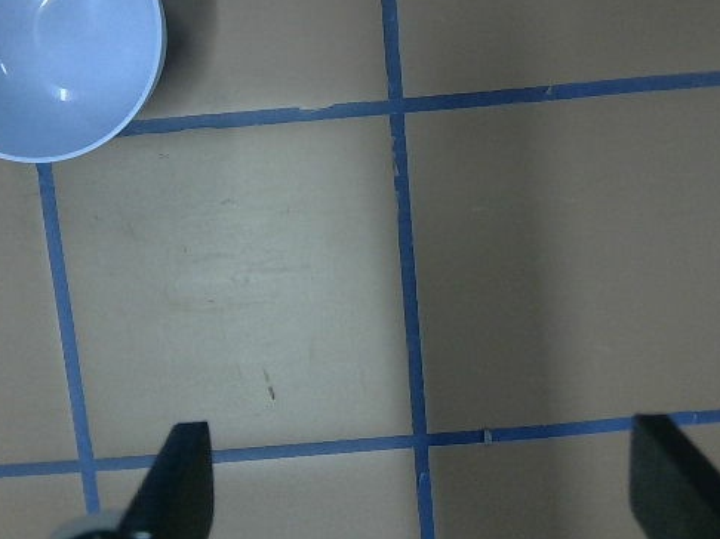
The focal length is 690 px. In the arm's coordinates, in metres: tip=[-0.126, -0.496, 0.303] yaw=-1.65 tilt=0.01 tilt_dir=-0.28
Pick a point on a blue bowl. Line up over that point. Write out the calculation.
Blue bowl: pixel (30, 15)
Going straight down, the gripper lands at: (383, 225)
Error right in the image ≈ -0.224 m
Error up in the image ≈ 0.143 m
Image right, in the arm's axes = (cos(yaw), sin(yaw)) = (cos(-1.65), sin(-1.65)) = (-0.079, -0.997)
Image up, in the arm's axes = (-sin(yaw), cos(yaw)) = (0.997, -0.079)
Move = error right × image right + error up × image up = -0.224 × (-0.079, -0.997) + 0.143 × (0.997, -0.079) = (0.160, 0.212) m
Target = tip + move = (-0.126, -0.496) + (0.160, 0.212) = (0.034, -0.284) m
Length of the move = √(0.160² + 0.212²) = 0.266 m
Lined up already (within 0.02 m)? 0.266 ≥ 0.02, so no
